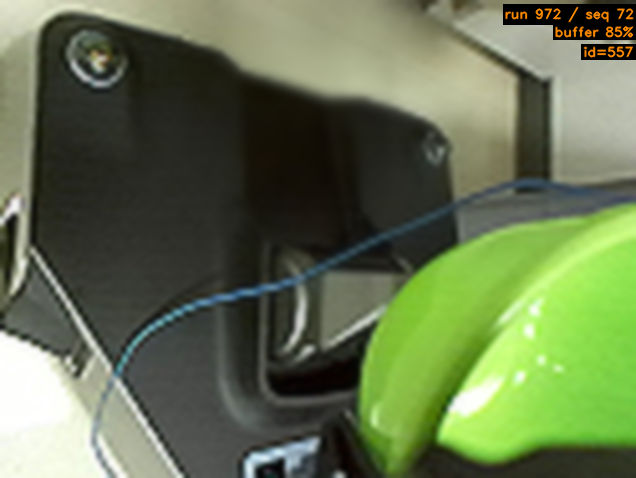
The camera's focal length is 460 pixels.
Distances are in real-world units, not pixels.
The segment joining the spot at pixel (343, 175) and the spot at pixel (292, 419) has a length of 0.345 metres.
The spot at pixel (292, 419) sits 0.516 metres from the camera.
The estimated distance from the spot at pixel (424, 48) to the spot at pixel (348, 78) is 0.311 metres.
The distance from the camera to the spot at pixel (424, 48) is 1.243 metres.
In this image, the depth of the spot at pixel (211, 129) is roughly 0.517 metres.
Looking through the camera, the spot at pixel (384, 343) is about 0.144 metres away.
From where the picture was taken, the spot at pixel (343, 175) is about 0.681 metres away.
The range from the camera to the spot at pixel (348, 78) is 1.062 metres.
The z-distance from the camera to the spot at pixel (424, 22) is 1.248 metres.
